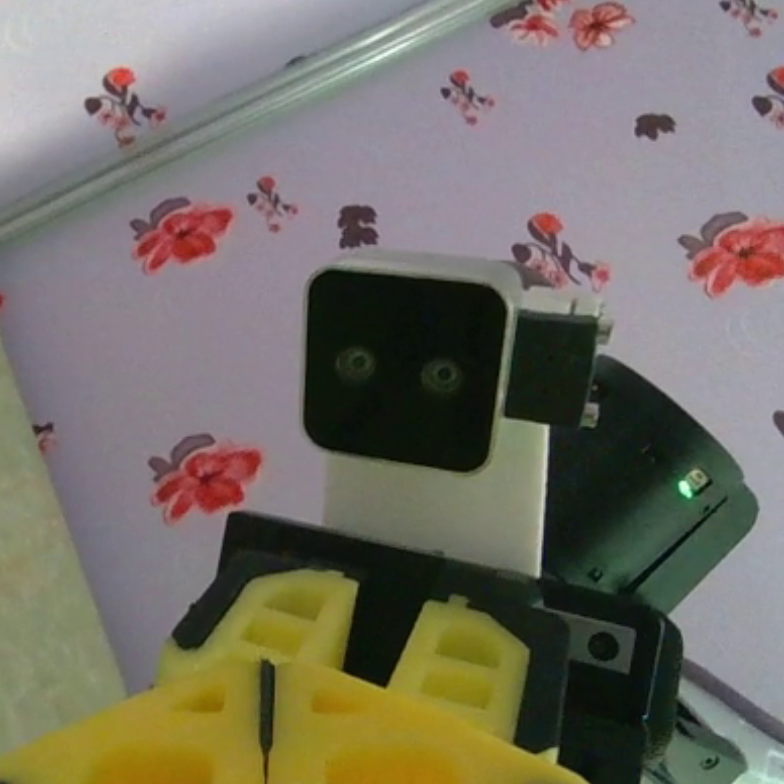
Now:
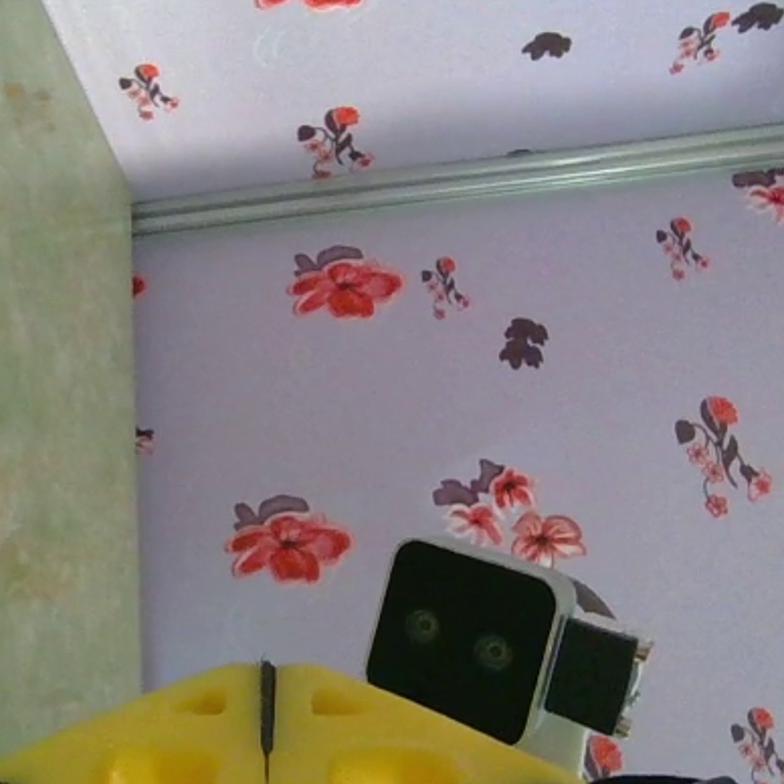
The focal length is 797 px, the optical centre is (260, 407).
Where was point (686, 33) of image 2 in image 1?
out of view
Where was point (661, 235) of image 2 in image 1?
[446, 91]
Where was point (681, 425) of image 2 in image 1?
[517, 248]
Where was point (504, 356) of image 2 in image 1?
[343, 244]
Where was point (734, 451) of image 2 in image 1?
[569, 254]
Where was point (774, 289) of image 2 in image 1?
[558, 104]
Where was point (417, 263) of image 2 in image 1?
[240, 191]
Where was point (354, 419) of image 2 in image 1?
[229, 346]
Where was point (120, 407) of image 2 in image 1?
[4, 404]
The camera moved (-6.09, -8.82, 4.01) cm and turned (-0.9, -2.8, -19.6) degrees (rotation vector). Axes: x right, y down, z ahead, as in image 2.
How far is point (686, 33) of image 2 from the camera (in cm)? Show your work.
In image 1: out of view, so can't triangulate
Depth by eye ≈ 68.4 cm
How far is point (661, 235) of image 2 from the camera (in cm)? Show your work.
In image 1: (446, 91)
Lens distortion: small
Corrected for the turn = (446, 91) rotated by (0.9, 2.8, 19.6) degrees = (588, 161)
Shift in y = 161 − 235 = -74 px
Pixels from centre = 161 − 407 = -246 px
Depth = (focal length × move down − pixels from centre × move ahead) ÷ shift = (797 × (-8.82) − (-246) × 4.01) ÷ (-74) = (-7029.54 − (-986.46)) ÷ (-74) = -6043.08 ÷ (-74) = 81.7 cm
